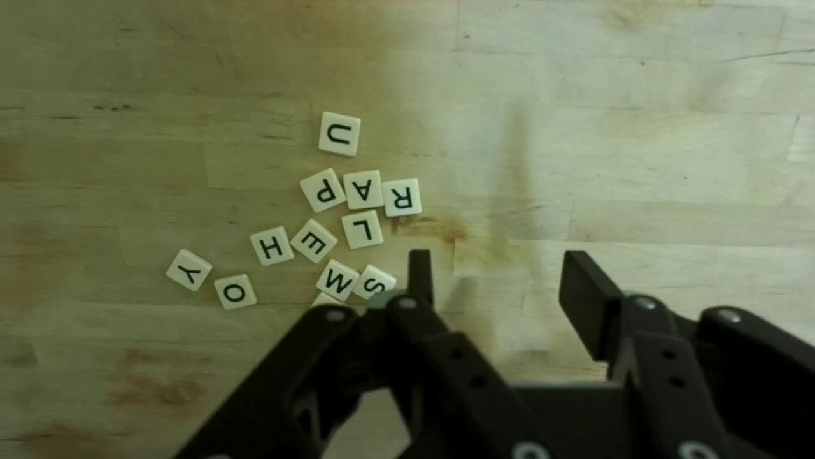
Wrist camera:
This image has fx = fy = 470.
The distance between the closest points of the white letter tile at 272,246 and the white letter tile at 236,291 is 1.2 centimetres.
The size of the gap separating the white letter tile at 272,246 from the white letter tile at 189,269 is 2.7 centimetres.
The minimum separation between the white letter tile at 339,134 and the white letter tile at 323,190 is 0.9 centimetres.
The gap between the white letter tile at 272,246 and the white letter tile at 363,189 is 3.8 centimetres.
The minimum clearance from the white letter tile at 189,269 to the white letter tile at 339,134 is 9.1 centimetres.
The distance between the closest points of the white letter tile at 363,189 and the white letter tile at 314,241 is 1.9 centimetres.
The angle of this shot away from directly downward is 20°.
